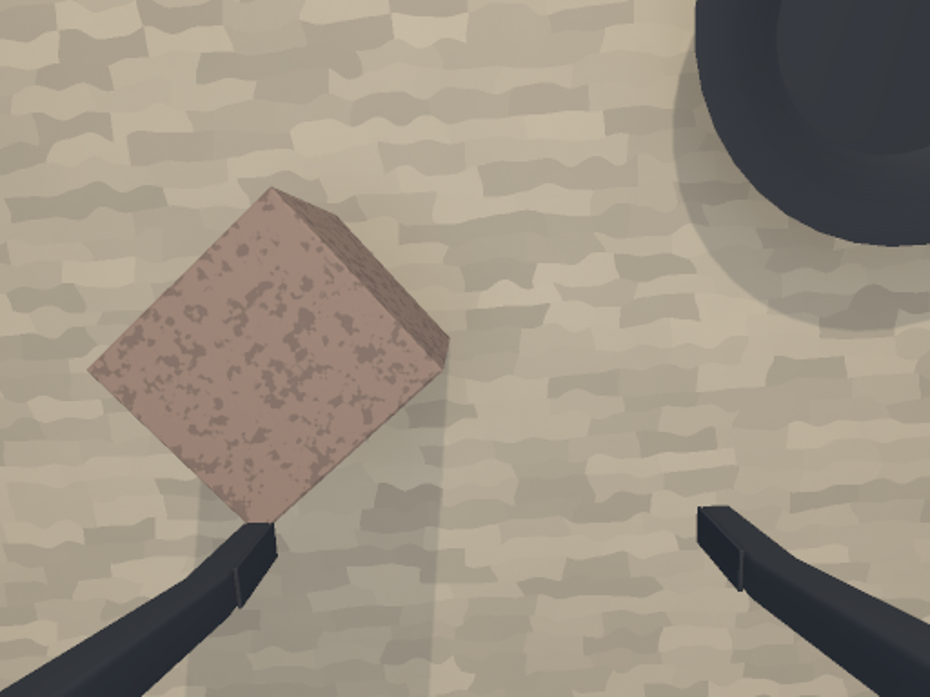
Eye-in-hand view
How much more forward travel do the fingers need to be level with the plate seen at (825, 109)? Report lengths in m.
Approx. 0.080 m.
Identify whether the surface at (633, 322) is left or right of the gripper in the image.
Right, I think.
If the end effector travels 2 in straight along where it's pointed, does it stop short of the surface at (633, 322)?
yes
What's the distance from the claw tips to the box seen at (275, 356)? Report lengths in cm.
Roughly 7.2 cm.
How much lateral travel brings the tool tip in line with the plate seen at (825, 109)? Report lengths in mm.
Best guess: 128 mm right.
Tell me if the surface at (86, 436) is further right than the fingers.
no
